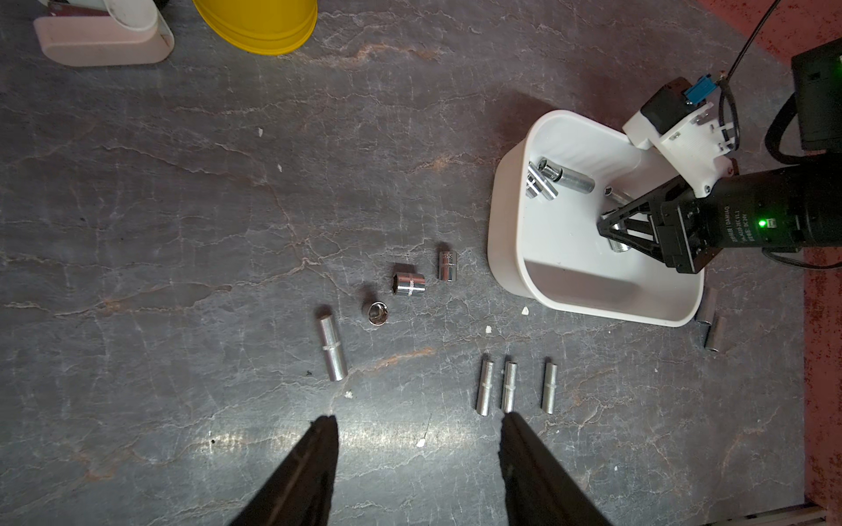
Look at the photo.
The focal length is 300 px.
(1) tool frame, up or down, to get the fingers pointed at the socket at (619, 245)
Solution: down
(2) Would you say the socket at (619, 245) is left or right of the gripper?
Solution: right
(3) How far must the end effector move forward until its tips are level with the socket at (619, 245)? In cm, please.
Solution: about 26.2 centimetres
